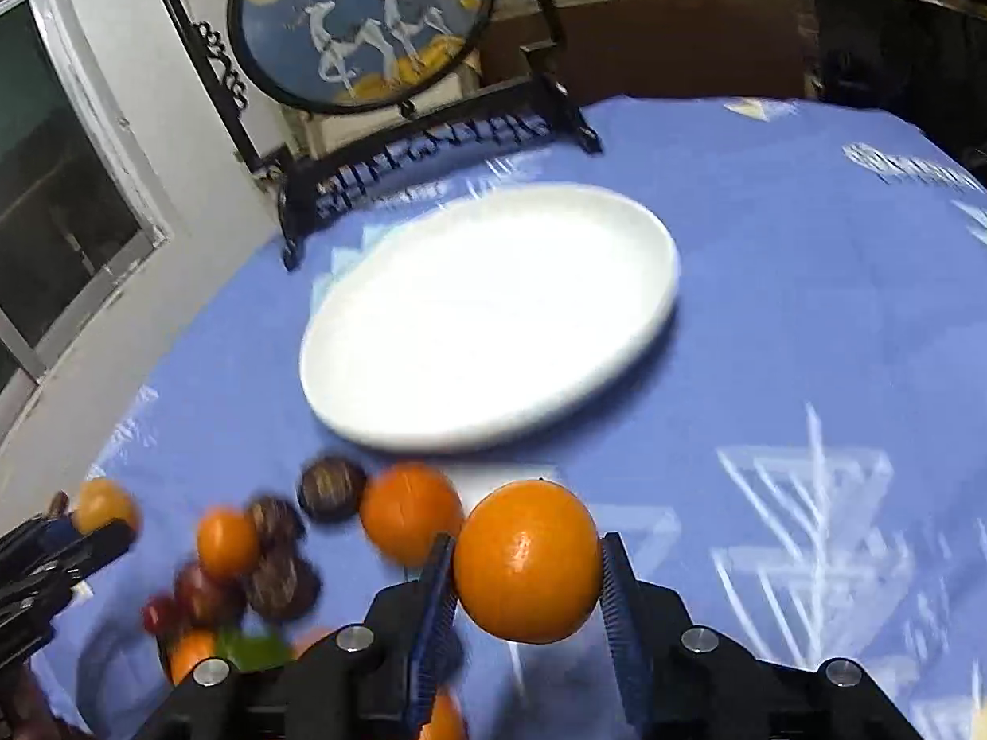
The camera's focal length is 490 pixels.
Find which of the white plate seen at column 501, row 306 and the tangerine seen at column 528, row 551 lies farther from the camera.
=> white plate
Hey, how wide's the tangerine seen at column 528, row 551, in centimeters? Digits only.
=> 3.4
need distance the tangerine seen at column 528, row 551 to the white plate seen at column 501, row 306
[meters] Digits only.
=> 0.254
